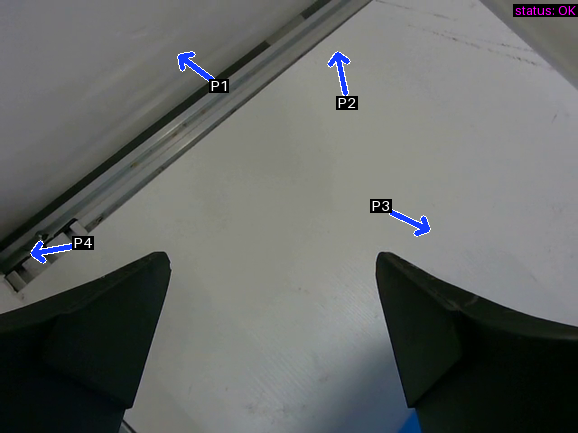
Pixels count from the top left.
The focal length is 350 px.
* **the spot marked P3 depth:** 41.4 centimetres.
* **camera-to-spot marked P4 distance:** 36.1 centimetres.
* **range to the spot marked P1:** 38.9 centimetres.
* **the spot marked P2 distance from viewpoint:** 44.7 centimetres.
